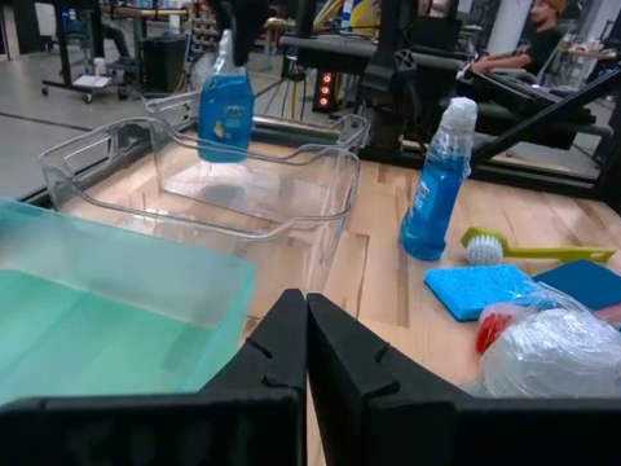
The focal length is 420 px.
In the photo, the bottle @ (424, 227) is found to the right of the gripper.
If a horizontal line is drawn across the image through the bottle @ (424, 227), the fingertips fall below it.
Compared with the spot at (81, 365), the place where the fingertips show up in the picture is higher.
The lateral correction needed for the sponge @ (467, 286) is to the right.
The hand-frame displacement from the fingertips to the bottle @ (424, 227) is 6.0 inches to the right, 3.4 inches down and 13.0 inches forward.
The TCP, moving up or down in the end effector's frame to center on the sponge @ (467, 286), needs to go 5.0 inches down.
